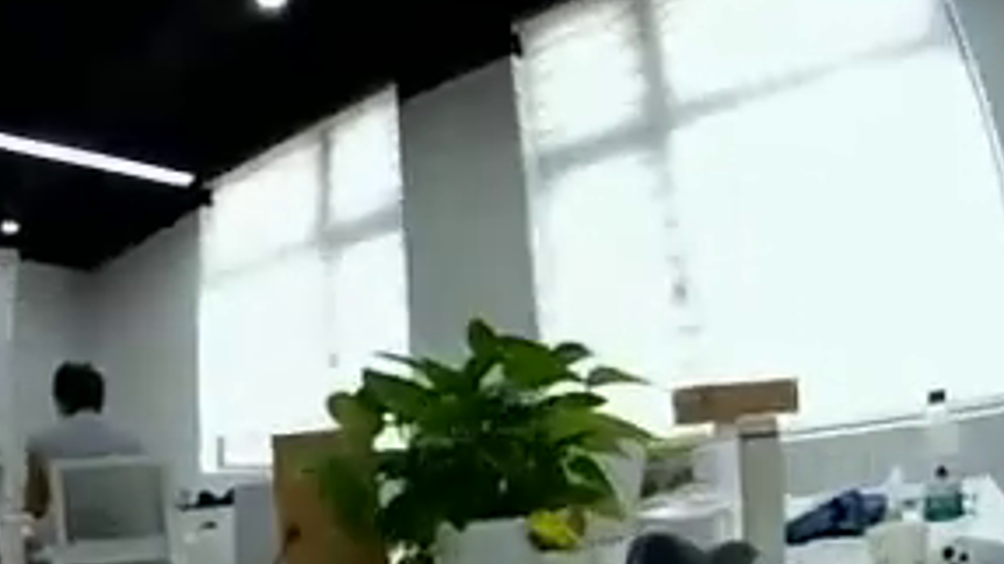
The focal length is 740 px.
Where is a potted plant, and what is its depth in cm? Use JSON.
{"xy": [474, 464], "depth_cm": 84.0}
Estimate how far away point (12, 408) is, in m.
4.46
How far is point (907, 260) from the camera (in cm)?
186.0
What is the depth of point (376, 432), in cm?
96.1
